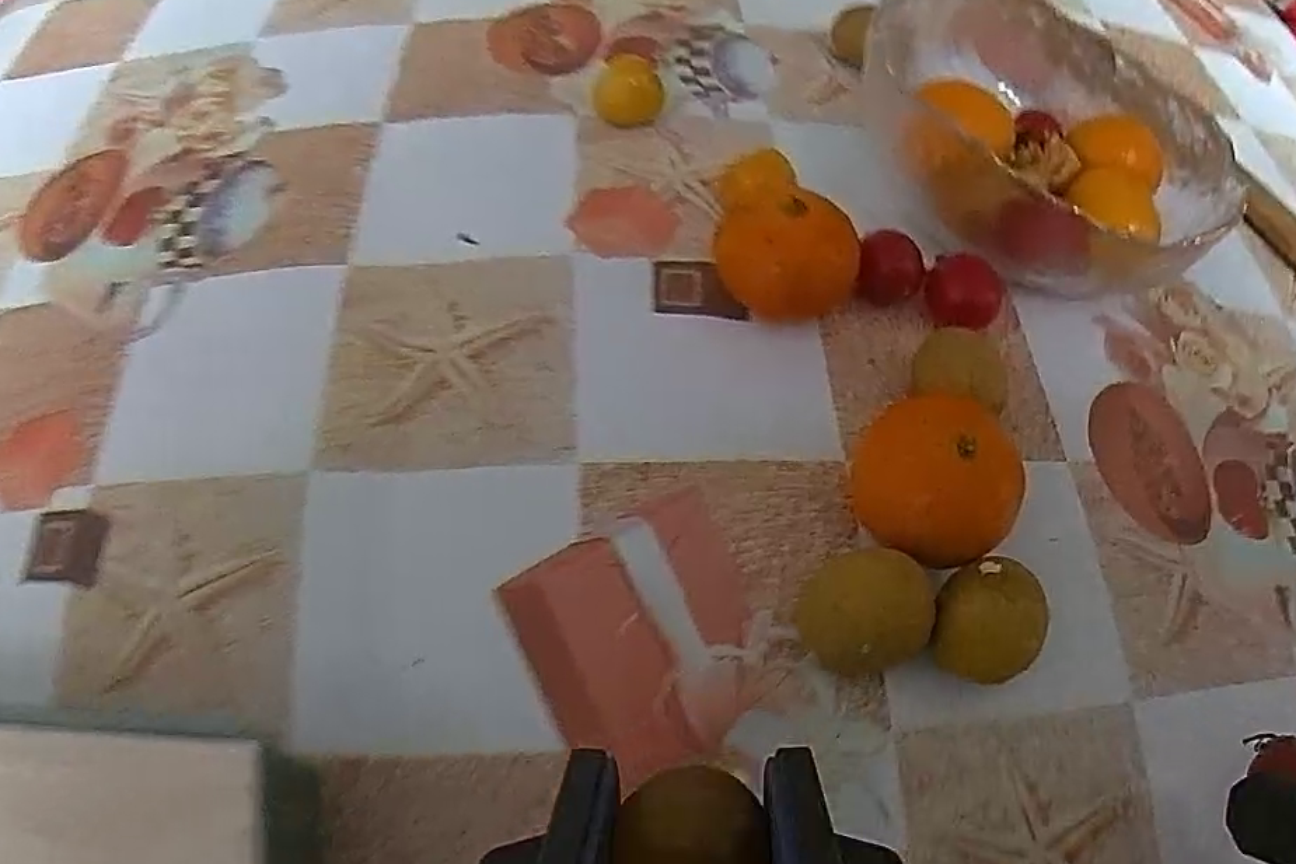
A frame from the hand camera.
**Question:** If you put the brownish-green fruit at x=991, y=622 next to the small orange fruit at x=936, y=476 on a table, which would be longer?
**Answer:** The small orange fruit

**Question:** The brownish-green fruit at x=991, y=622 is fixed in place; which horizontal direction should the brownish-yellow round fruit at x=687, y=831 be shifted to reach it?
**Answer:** Right

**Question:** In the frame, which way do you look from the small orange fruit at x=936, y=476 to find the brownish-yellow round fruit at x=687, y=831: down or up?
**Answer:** Down

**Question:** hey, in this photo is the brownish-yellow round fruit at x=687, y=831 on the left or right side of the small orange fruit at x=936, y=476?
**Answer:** Left

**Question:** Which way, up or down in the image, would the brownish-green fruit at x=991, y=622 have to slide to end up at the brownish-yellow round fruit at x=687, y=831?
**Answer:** Down

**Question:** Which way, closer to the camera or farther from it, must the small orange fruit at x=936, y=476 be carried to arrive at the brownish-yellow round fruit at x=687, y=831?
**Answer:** Closer

